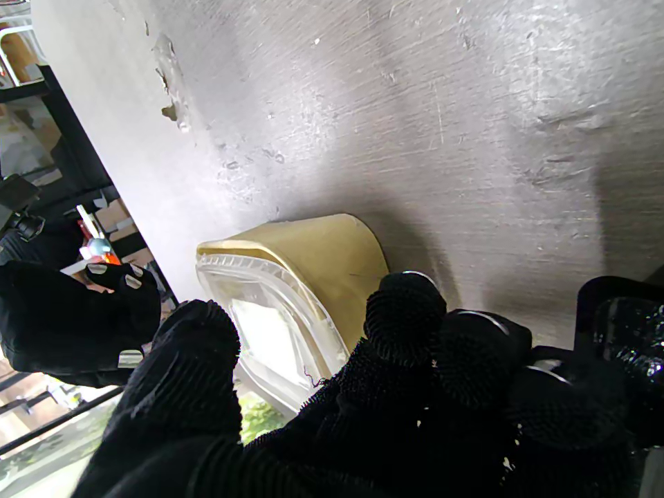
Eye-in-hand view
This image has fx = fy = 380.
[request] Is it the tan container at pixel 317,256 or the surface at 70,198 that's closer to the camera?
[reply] the tan container at pixel 317,256
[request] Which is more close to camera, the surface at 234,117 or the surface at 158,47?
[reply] the surface at 234,117
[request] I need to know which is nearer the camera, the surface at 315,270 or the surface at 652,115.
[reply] the surface at 652,115
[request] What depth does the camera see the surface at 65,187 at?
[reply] about 63.4 inches
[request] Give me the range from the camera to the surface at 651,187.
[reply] about 4.2 inches
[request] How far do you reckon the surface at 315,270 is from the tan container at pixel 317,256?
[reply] about 0.3 inches
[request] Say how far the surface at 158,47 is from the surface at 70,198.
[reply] about 65.2 inches
